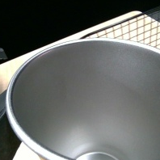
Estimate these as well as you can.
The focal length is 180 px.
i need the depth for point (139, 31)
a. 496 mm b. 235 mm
a

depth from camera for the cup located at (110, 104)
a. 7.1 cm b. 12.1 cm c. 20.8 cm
b

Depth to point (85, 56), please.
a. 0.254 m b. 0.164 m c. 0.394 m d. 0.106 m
d

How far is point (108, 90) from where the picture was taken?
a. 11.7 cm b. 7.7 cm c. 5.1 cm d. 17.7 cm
a

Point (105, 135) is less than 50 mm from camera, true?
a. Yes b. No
b

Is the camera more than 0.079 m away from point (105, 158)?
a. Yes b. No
a

